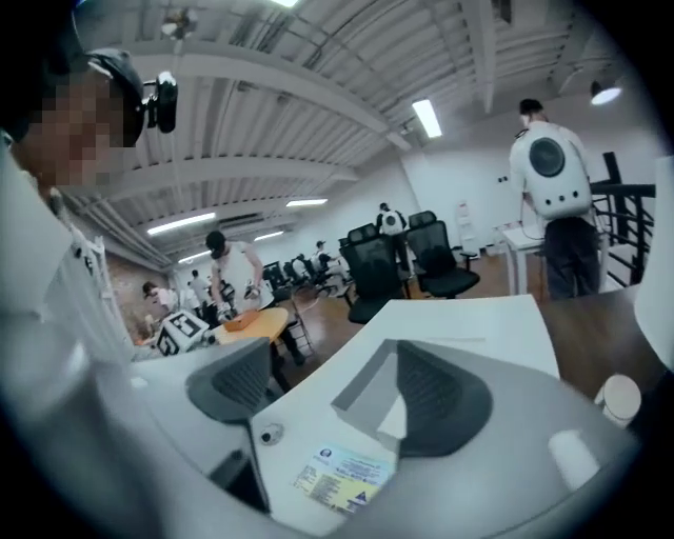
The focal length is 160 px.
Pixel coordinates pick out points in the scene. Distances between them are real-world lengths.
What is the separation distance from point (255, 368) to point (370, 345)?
0.511 meters

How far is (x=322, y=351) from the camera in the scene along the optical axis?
1.792 metres

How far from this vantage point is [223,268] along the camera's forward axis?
129.0 centimetres

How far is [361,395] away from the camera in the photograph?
315mm

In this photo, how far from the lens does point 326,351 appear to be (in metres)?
1.766

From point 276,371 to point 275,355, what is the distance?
78.8 centimetres

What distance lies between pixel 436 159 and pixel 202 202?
4807mm

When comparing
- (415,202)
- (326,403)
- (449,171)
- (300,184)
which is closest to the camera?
(326,403)

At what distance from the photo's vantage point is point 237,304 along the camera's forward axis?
52.53 inches

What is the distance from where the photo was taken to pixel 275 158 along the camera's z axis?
2.335 metres

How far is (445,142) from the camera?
2287mm

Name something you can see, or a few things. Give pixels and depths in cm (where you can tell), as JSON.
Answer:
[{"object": "box", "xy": [375, 396], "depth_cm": 29.8}, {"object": "tissue pack", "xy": [343, 477]}]

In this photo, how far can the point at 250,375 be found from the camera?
0.203 feet

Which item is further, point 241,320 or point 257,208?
point 257,208

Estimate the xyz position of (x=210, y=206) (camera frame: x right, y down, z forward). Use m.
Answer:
(-2.746, -1.287, 2.828)

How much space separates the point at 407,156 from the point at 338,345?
371.1 centimetres

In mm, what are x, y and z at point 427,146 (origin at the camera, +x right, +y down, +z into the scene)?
(1876, -2436, 2533)

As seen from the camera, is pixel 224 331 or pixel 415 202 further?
pixel 415 202
